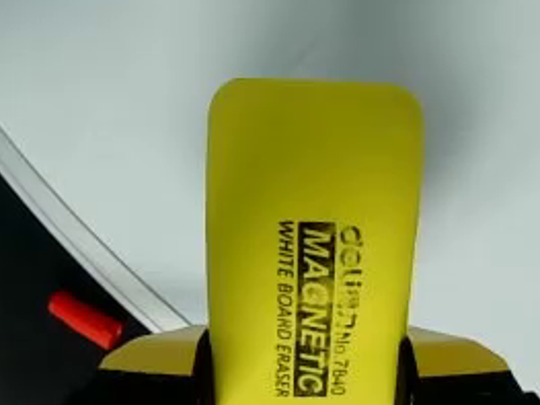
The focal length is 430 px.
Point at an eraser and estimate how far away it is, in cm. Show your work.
Location: (315, 200)
Edge pixels: (206, 281), (411, 281)
Apparent span = 411 − 206 = 205 px
Actual span ≈ 4.3 cm
Depth = focal length × actual span ÷ apparent span = 430 × 4.3 ÷ 205 = 9.0 cm
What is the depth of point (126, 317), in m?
0.186
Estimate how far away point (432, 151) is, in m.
0.174
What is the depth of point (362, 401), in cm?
8.5
